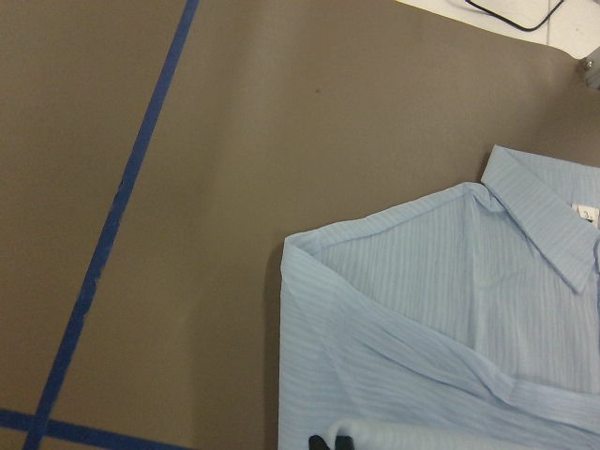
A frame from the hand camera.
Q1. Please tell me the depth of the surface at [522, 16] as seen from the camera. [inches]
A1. 22.5 inches.

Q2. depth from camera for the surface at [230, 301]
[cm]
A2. 30.7 centimetres.

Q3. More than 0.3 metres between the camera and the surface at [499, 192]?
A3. Yes.

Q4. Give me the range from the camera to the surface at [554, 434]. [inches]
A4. 12.5 inches.

